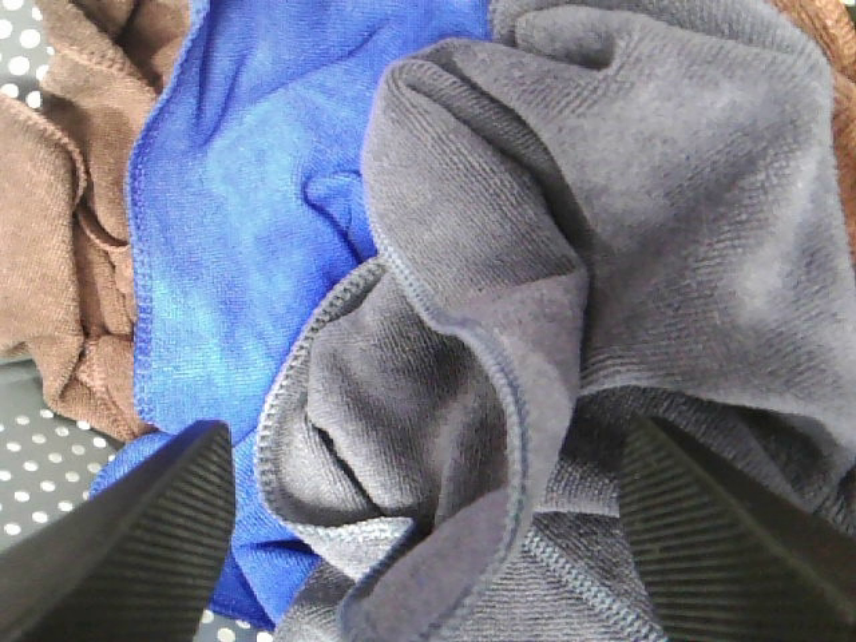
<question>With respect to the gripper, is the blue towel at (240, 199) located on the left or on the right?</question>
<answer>left</answer>
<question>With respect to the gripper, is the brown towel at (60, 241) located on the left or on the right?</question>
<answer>left</answer>
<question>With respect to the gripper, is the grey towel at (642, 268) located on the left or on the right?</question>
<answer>right</answer>
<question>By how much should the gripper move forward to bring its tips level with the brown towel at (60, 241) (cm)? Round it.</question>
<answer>12 centimeters along the approach axis.</answer>
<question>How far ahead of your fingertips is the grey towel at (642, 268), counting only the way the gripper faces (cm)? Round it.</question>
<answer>4 centimeters ahead.</answer>
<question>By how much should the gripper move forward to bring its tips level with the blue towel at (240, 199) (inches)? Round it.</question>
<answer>Around 5 inches forward.</answer>
